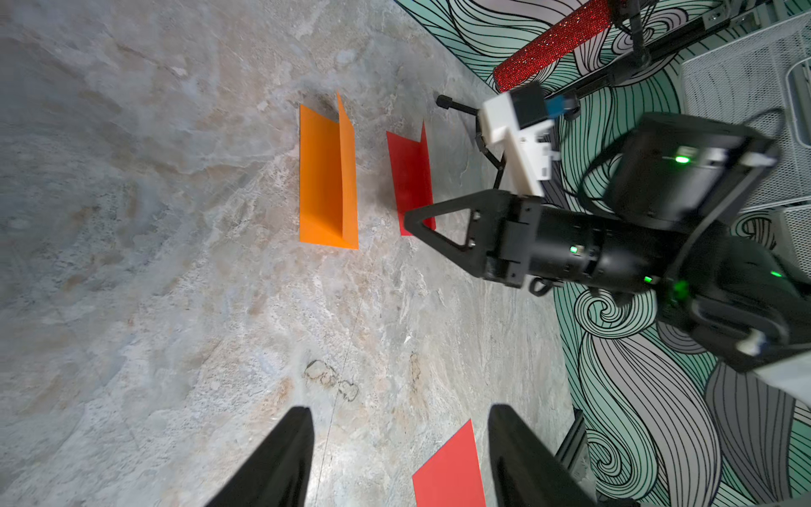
Question: sideways and vertical correction to aim the gripper at the folded red paper at (410, 175) (mm)?
Answer: 13 mm right, 13 mm up

Question: Distance from the jaw tips to the folded red paper at (410, 175) along the approach axis (mm)?
Answer: 303 mm

